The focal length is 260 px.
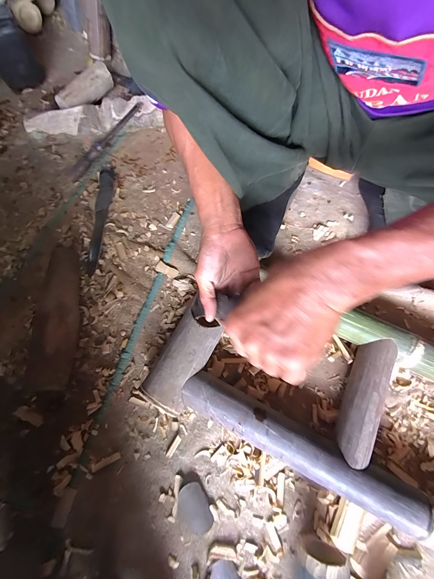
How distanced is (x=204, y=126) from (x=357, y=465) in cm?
46.5

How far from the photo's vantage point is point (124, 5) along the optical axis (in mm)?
147

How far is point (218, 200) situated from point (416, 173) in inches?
11.06

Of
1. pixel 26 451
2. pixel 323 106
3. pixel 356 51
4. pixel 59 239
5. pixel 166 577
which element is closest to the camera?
pixel 356 51

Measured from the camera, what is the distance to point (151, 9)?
0.143 metres

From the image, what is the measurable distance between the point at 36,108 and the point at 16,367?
2.121ft

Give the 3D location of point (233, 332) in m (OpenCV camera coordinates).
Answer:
(0.016, 0.041, 0.246)

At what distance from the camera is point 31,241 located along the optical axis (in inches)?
21.56

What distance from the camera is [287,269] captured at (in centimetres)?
22.6

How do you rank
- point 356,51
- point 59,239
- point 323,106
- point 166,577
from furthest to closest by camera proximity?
point 59,239
point 166,577
point 323,106
point 356,51

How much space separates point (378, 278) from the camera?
207 millimetres

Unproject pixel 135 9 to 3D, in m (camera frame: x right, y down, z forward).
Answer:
(-0.046, -0.158, 0.146)

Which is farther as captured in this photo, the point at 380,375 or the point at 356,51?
the point at 380,375

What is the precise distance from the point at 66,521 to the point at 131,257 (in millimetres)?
441

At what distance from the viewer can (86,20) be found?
0.633 metres

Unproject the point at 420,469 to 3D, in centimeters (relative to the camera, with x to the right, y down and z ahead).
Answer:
(32.7, 28.9, 41.5)

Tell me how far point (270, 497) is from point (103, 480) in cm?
26.0

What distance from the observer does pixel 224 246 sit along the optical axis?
35.7 centimetres

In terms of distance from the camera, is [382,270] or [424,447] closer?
[382,270]

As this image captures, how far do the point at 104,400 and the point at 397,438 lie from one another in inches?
19.54

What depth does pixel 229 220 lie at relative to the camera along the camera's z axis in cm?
36.0

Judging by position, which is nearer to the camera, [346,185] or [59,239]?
[59,239]

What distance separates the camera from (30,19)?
0.726 m
